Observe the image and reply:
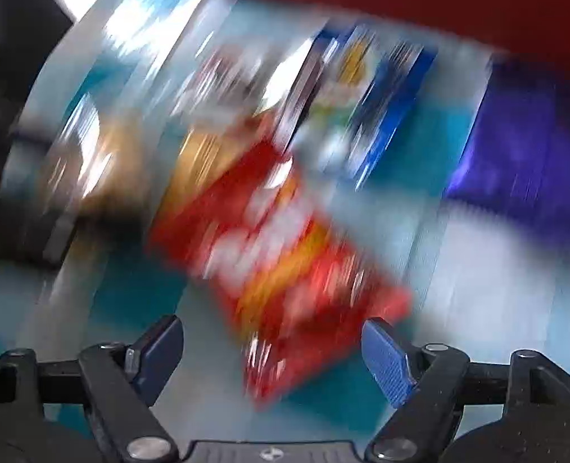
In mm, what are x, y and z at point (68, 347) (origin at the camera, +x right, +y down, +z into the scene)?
(-124, 67, 212)

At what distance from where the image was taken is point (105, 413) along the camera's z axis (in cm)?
6.4

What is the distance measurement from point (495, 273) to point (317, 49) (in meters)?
0.139

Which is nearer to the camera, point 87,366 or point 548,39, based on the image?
point 87,366

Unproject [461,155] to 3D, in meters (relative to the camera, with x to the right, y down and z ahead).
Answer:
(0.077, -0.033, 0.169)

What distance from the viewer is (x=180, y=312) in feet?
0.665

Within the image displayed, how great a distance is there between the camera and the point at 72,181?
0.187 meters

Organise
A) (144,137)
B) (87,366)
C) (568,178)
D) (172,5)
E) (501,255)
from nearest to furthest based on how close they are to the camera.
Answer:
1. (87,366)
2. (568,178)
3. (501,255)
4. (144,137)
5. (172,5)

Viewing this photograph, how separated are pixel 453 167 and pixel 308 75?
0.084 meters

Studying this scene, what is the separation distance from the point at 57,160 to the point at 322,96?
0.145 meters

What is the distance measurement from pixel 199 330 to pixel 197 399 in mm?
34

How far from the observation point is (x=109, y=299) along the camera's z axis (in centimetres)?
21.6

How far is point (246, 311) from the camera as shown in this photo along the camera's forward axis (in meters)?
0.172

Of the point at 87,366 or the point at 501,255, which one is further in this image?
the point at 501,255

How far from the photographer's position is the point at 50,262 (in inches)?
5.07

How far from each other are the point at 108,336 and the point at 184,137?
4.71 inches

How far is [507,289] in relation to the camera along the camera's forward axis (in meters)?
0.159

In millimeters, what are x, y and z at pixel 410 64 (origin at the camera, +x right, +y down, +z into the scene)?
(65, -85, 195)

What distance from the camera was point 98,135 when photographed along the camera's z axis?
0.643ft

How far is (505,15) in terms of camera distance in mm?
167

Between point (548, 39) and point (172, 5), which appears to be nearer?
point (548, 39)

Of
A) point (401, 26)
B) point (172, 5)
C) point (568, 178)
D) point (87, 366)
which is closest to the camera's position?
point (87, 366)

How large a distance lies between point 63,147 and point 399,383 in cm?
20.3
